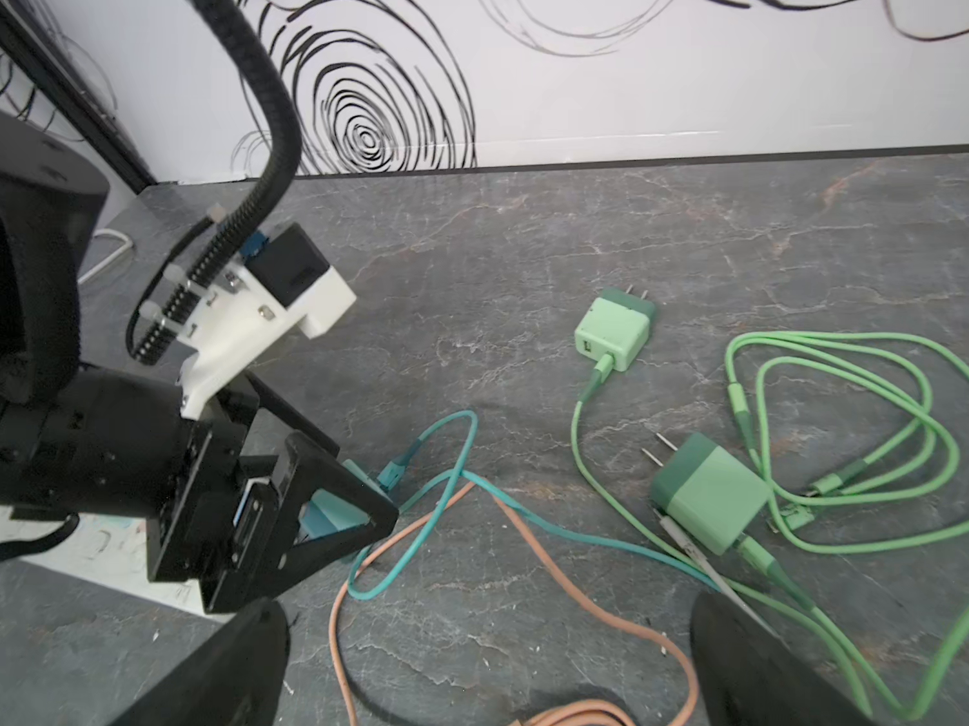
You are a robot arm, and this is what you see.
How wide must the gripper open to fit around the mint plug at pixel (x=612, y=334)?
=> About 1.8 in.
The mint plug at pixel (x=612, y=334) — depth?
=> About 11.6 in.
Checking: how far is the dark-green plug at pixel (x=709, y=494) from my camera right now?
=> About 8.8 in.
